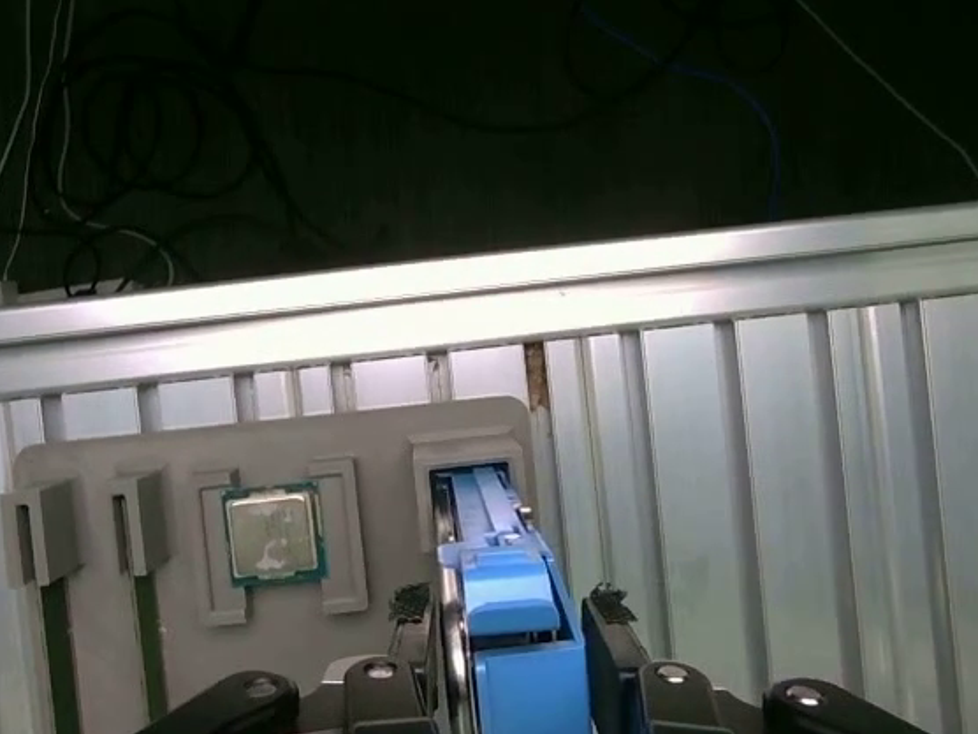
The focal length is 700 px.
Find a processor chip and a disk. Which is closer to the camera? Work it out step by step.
Processor chip: at (271, 534), depth ≈ 26.4 cm
Disk: at (505, 618), depth ≈ 12.8 cm
Compare the depths: 12.8 < 26.4
Closer: disk
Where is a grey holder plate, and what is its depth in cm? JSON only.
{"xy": [391, 442], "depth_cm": 27.8}
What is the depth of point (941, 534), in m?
0.29
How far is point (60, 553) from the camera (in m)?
0.26
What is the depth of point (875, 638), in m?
0.29
